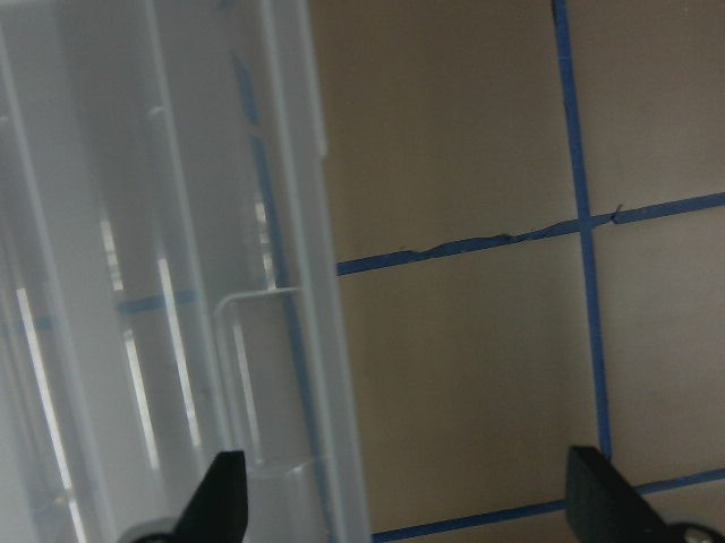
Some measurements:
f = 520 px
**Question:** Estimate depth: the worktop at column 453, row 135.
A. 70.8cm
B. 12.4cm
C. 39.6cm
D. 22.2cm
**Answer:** C.

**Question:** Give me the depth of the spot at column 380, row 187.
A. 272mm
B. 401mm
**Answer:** B.

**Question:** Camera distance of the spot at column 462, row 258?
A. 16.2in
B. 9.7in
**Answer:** A.

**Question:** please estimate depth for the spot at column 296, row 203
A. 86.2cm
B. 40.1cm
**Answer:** B.

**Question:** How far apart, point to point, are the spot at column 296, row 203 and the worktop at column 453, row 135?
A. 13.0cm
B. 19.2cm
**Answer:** A.

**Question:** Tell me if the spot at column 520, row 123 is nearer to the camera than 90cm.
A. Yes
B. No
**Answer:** A.

